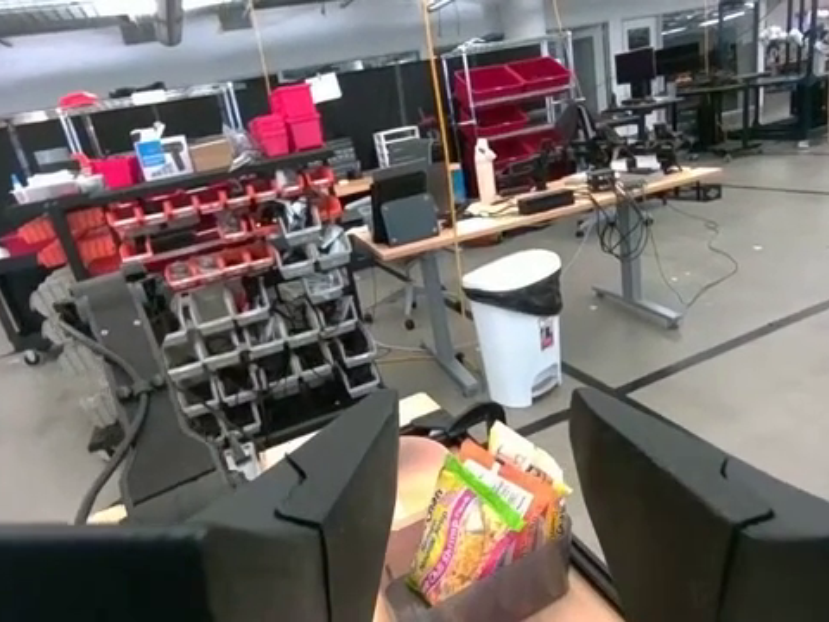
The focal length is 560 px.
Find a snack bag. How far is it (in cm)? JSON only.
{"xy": [474, 520], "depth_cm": 54.2}
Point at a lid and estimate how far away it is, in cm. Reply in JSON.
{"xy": [517, 270], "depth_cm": 238.5}
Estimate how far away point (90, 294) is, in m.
0.474
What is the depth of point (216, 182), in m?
2.115
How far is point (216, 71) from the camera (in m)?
4.965
